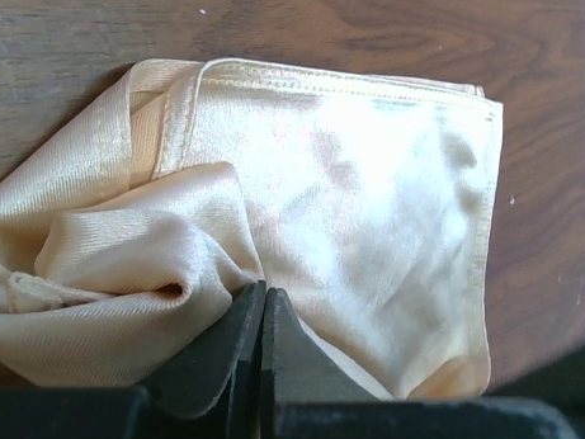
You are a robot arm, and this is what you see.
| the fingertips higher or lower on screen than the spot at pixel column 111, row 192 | lower |
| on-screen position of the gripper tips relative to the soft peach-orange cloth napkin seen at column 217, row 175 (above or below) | below |
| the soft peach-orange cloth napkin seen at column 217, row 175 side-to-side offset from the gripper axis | 1.2cm to the left |
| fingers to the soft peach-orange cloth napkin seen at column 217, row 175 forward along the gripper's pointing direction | 1.8cm |
